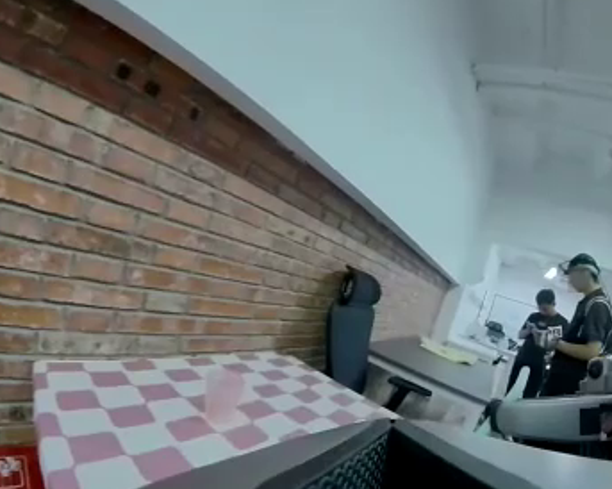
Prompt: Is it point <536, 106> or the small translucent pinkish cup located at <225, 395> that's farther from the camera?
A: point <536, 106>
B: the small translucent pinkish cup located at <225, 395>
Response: A

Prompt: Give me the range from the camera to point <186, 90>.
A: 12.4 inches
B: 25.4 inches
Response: B

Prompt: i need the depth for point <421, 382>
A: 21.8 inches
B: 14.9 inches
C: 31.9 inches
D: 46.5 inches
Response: D

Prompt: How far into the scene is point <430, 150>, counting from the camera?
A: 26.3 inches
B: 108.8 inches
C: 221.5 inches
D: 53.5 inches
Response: D

